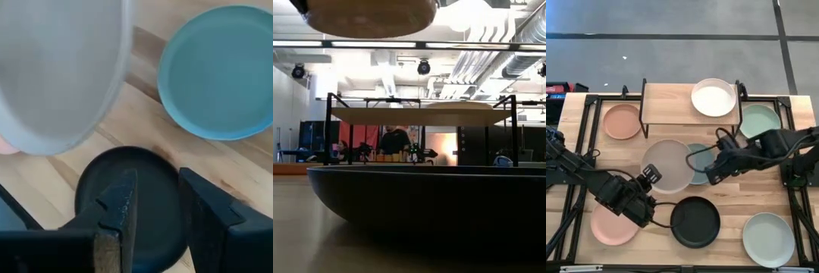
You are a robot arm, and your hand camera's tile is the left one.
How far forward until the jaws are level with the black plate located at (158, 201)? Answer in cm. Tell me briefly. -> Estimated 22.6 cm.
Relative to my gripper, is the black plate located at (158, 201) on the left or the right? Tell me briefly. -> Right, judging by the image.
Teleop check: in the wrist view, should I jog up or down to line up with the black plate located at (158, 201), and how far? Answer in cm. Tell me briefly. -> 17.1 cm down relative to the gripper axis.
